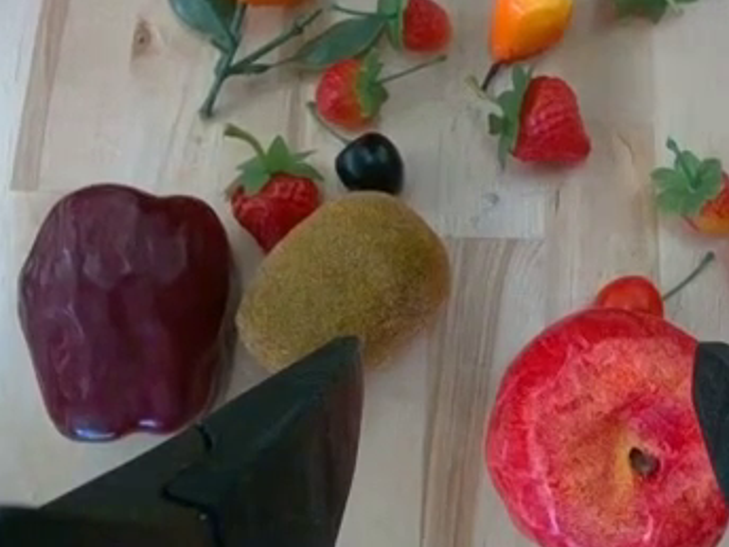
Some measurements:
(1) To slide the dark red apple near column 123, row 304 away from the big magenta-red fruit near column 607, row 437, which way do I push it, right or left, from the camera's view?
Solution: left
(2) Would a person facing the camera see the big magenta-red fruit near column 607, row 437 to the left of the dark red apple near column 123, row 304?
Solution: yes
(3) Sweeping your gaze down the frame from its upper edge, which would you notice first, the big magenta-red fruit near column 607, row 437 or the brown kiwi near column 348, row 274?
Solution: the brown kiwi
